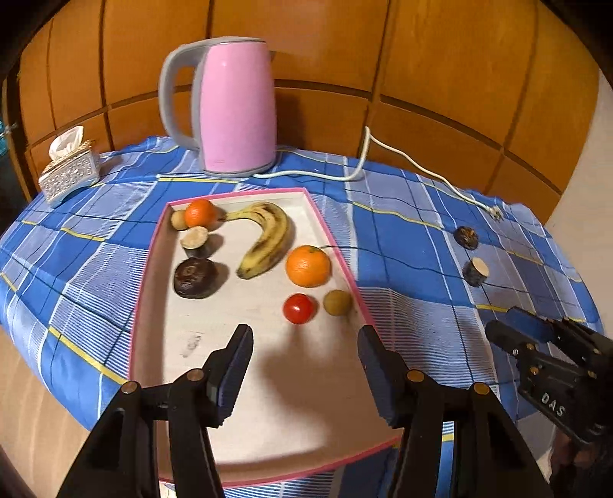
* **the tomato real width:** 0.028 m
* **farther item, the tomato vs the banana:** The banana
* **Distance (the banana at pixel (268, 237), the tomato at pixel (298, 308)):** 0.083 m
